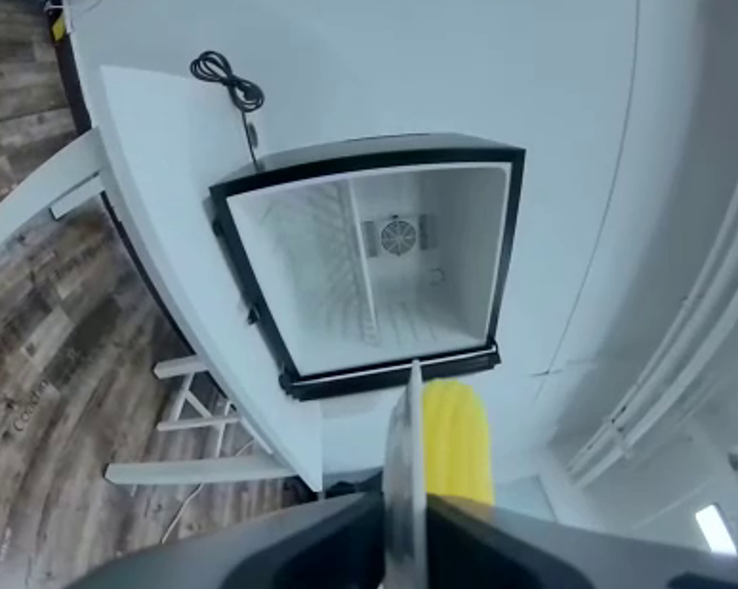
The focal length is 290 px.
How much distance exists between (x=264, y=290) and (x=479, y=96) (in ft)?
3.266

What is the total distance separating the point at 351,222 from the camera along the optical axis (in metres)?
0.634

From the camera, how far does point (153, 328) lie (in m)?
1.100

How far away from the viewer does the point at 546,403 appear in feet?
6.479

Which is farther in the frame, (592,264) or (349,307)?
(592,264)

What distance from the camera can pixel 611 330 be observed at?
155.1 centimetres

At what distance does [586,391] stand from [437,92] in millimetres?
2443

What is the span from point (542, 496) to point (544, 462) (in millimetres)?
388

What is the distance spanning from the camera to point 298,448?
57.7 cm

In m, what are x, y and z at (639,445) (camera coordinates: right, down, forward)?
(2.268, 1.169, 1.546)

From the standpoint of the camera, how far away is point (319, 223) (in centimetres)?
63.2

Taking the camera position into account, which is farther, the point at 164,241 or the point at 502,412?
the point at 502,412

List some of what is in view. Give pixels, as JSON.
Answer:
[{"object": "corn", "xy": [462, 437]}, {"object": "plate", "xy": [403, 513]}]

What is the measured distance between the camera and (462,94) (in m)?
0.913

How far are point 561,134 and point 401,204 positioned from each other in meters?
0.891

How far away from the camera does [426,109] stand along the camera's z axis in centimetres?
94.3

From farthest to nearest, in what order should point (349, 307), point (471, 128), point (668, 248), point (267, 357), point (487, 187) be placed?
point (668, 248), point (471, 128), point (349, 307), point (267, 357), point (487, 187)

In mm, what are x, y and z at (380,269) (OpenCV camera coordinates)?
(27, -61, 704)
